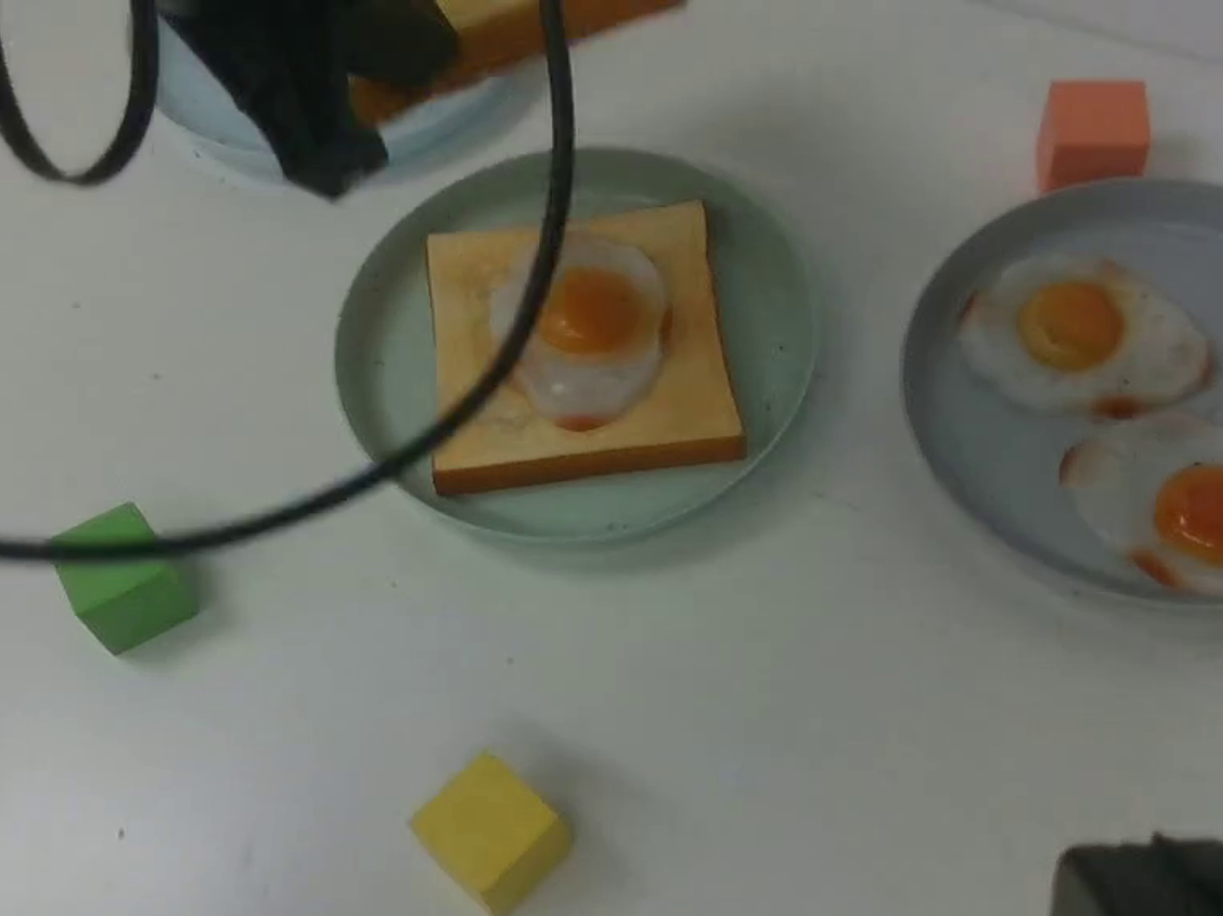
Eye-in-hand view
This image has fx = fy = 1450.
**In a left-to-right scan of the image, is the green cube @ (129,595) met before or after the midpoint?**
before

**If some code reports x(the yellow cube @ (493,831)) < x(the green cube @ (129,595)) for this photo, which way across the image, right or left, does its x-axis run?**
left

**If rows were numbered upward starting from the bottom edge, which of the yellow cube @ (493,831) or the green cube @ (129,595) would be in a higher-numbered row?**
the green cube

**In top-left-origin pixel coordinates, is the y of the yellow cube @ (493,831) minus the y of the green cube @ (129,595) positive or negative?**
positive

